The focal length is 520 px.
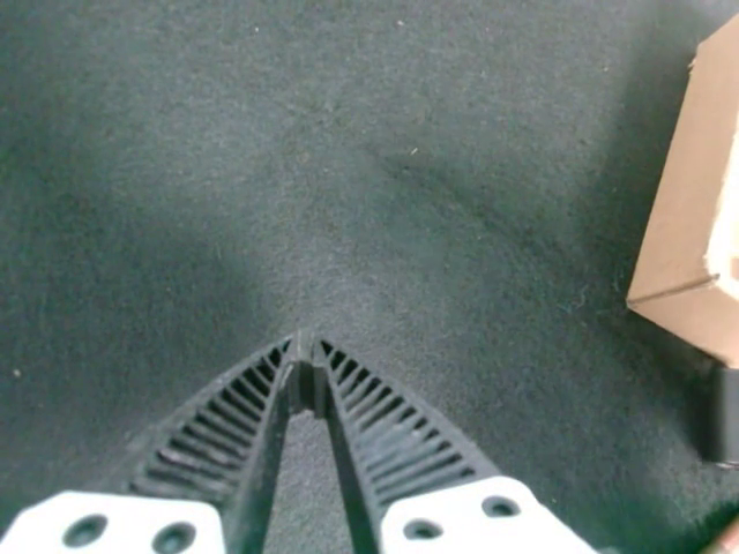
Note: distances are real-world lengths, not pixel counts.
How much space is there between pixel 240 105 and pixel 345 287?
7.4 cm

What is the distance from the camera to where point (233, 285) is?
16.2 cm

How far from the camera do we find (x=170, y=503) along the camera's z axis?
74 mm

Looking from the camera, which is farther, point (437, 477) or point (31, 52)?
point (31, 52)

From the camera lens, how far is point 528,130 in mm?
207

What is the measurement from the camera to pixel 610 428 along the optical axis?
0.576 ft

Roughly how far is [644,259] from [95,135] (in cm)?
19.5

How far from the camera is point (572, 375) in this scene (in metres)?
0.178

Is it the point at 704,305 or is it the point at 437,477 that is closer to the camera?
the point at 437,477

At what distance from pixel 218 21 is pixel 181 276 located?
9.7 cm

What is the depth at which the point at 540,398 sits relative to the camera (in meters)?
0.173

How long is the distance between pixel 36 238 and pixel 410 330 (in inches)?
4.56

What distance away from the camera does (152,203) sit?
0.165 m

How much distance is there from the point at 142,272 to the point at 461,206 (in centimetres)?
10.9

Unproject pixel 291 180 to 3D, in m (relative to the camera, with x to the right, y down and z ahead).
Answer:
(-0.022, -0.030, 0.177)

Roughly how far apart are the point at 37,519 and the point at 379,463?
0.050 metres

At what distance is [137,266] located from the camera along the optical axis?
158mm

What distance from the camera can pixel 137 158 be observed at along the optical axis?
0.168m

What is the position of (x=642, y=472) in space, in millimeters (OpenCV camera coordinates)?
(94, 67, 173)

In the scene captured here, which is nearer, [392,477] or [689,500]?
[392,477]

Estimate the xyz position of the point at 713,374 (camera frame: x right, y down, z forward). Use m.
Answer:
(0.126, 0.037, 0.187)
